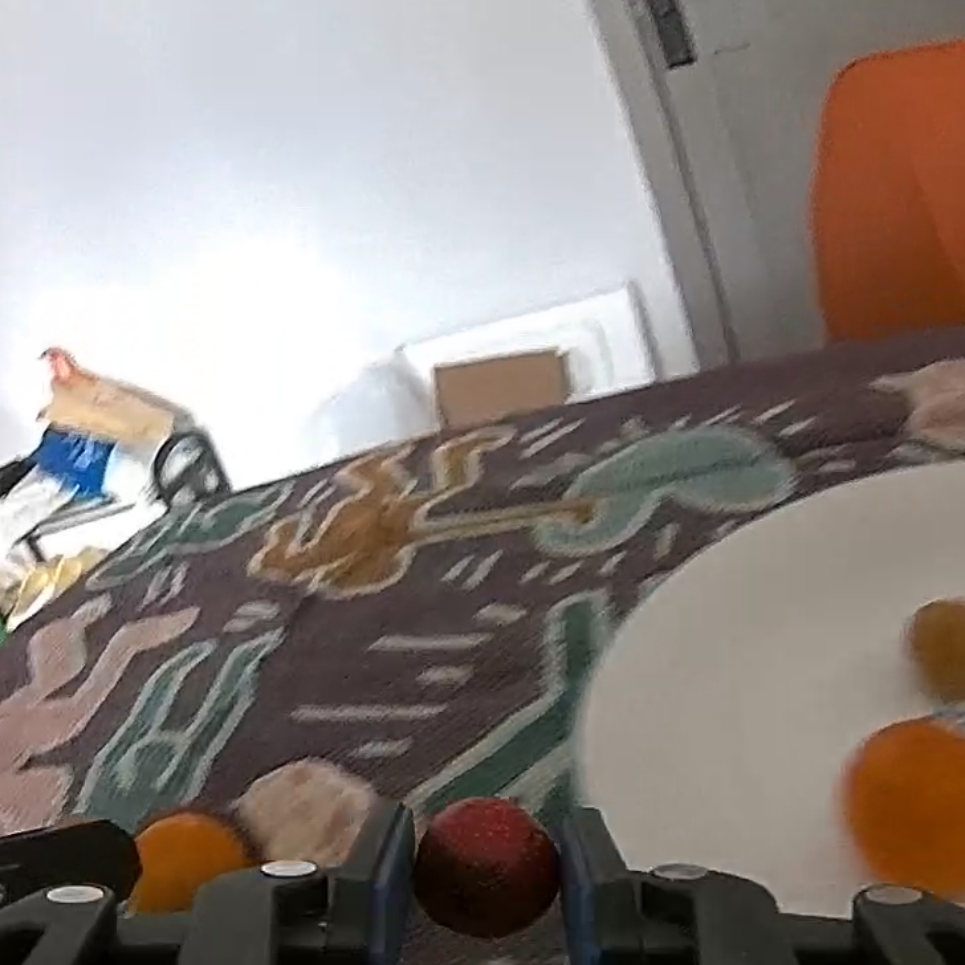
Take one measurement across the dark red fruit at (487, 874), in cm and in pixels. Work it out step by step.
Actual span ≈ 1.9 cm
Opposite edges: (487, 798), (487, 940)
Span in the image = 940 − 798 = 142 px
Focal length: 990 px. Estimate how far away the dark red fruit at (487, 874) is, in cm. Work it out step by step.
Depth = focal length × actual span ÷ span in the image = 990 × 1.9 ÷ 142 = 13.2 cm
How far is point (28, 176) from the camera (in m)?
1.802
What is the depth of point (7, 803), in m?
0.374
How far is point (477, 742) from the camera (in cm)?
31.9
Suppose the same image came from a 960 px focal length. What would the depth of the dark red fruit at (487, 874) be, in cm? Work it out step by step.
Depth = focal length × actual span ÷ span in the image = 960 × 1.9 ÷ 142 = 12.8 cm
